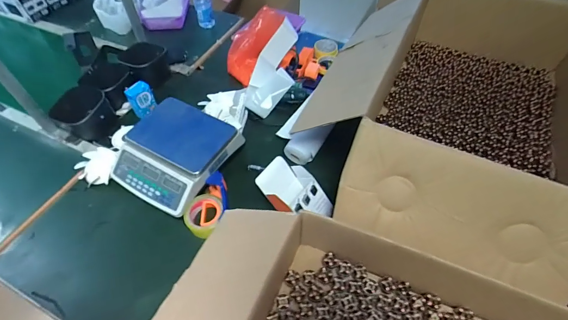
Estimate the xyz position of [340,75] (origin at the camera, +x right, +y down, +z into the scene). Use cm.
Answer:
(15.5, -23.3, 85.4)

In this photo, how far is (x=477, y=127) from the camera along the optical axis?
849 mm

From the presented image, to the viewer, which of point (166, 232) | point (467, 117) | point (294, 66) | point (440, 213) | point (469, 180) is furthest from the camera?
point (294, 66)

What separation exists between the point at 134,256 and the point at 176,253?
0.338ft

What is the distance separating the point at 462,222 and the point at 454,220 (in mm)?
14

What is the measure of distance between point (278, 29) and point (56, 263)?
931 mm

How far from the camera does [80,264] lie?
739 millimetres

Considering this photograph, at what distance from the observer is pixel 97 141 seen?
3.224 ft

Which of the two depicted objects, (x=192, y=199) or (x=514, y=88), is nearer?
(x=192, y=199)

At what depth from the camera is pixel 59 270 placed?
730 millimetres

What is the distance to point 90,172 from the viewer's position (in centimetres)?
86.8

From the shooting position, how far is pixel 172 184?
780mm

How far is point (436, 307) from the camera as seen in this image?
549 mm

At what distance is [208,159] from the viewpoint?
0.784 m

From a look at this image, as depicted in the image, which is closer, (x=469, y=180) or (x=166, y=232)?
(x=469, y=180)

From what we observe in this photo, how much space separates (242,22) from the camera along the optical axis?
4.462 ft

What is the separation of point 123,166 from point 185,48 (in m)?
0.762

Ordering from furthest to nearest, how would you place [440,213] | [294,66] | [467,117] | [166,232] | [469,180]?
[294,66] > [467,117] > [166,232] > [440,213] > [469,180]

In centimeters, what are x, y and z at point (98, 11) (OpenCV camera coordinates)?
(-78.9, -63.2, 132.2)

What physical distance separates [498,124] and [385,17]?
0.456 meters

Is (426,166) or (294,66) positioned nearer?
(426,166)

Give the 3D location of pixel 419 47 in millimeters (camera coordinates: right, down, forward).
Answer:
(458, -381, 1051)

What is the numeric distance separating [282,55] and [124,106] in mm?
565
